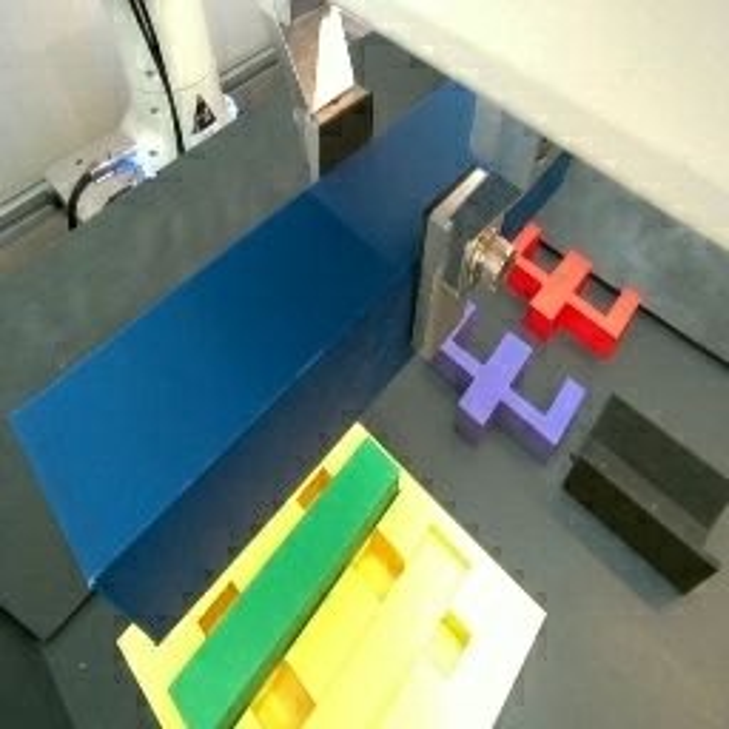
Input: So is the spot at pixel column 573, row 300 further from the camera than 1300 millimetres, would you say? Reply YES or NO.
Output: NO
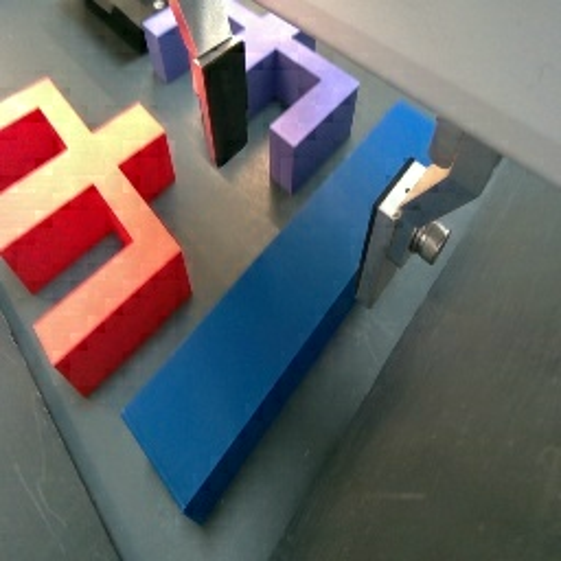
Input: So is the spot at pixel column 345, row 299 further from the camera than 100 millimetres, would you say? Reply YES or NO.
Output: YES
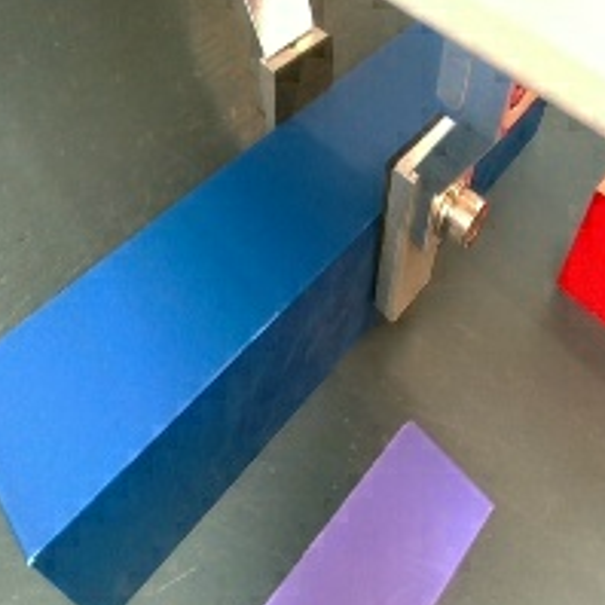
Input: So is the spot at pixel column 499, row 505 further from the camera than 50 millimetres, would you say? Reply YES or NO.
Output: YES
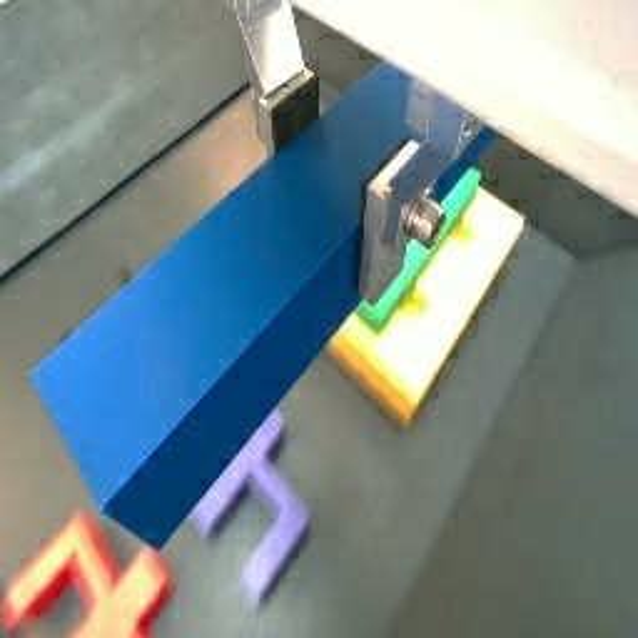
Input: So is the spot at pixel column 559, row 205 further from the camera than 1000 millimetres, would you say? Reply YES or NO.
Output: NO
